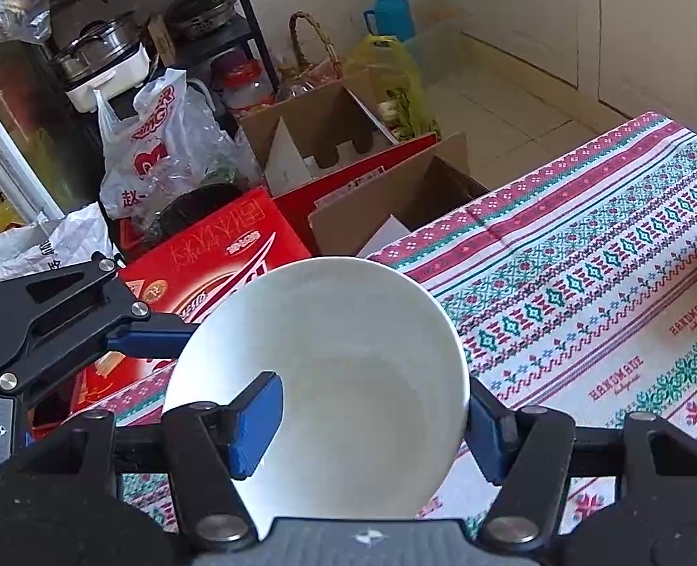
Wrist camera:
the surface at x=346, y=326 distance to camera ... 17.1 cm
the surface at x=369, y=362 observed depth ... 17.3 cm
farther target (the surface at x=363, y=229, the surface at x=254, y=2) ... the surface at x=254, y=2
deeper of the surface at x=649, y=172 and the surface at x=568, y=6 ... the surface at x=568, y=6
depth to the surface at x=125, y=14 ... 109.3 cm
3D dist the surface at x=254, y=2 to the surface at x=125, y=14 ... 48.3 cm
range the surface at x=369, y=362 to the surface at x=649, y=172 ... 31.4 cm
